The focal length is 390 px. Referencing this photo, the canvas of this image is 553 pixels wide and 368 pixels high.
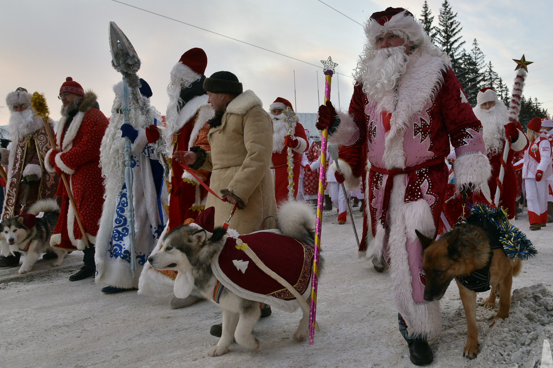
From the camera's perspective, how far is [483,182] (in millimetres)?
2517

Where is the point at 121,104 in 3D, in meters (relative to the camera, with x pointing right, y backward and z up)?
(-1.83, -4.74, 0.95)

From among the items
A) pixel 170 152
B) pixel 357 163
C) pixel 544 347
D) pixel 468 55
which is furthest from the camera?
pixel 468 55

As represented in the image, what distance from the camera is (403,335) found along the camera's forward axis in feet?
8.62

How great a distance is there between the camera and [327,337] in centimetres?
300

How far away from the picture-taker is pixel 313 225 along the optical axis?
3.17 meters

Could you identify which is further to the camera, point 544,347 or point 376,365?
point 376,365

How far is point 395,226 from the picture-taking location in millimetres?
2610

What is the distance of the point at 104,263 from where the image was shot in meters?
4.59

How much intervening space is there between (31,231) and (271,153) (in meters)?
4.83

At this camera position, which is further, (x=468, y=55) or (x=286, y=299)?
(x=468, y=55)

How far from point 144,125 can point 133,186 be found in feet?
2.45

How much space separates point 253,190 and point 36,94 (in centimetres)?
377

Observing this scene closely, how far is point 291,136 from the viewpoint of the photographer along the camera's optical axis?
7333 mm

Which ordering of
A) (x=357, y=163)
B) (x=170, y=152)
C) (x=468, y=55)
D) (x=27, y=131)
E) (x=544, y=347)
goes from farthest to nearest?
(x=468, y=55) > (x=27, y=131) > (x=170, y=152) > (x=357, y=163) > (x=544, y=347)

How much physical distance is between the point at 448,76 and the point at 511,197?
3139 mm

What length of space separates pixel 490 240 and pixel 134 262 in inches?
144

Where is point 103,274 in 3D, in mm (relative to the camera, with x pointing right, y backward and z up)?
(-1966, -4583, -1029)

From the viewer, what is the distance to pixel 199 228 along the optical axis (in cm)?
269

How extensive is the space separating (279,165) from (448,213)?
3.56m

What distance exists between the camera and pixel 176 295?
2631 mm

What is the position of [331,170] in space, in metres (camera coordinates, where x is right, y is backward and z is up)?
(0.50, -3.51, 0.12)

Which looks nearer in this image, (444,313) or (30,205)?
(444,313)
